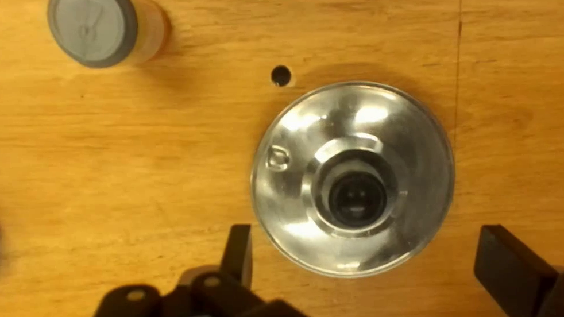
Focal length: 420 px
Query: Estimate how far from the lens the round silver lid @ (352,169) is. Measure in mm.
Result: 178mm
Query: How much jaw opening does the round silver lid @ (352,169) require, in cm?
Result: 9cm
